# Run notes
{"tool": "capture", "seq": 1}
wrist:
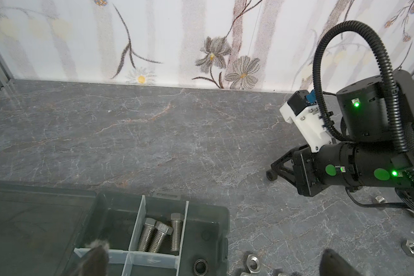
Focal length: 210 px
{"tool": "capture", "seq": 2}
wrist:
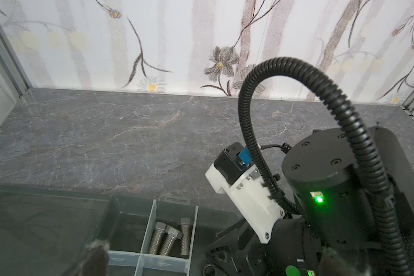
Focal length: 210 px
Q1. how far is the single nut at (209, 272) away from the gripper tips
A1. About 263 mm.

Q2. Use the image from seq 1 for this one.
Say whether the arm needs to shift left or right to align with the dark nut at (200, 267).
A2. Left.

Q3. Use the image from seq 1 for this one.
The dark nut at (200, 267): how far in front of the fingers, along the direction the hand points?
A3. About 138 mm.

